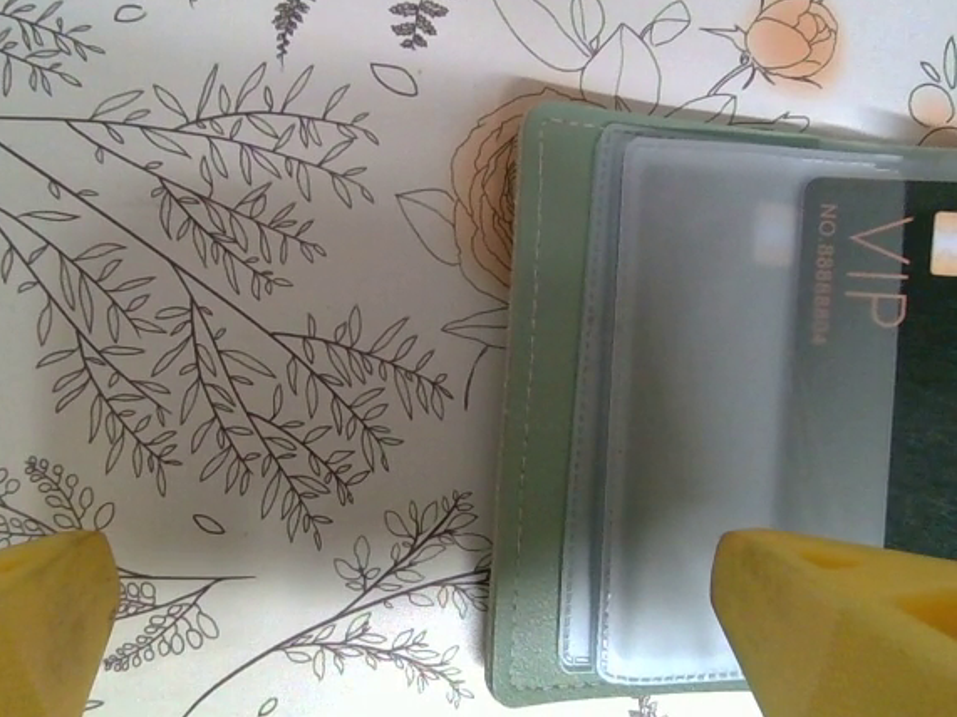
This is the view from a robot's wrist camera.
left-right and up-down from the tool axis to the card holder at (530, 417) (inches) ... 0.6 right, 0.3 up
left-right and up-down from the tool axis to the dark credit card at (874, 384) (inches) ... 3.0 right, 0.4 up
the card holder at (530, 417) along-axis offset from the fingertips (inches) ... 1.0
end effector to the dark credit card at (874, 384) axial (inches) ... 1.1
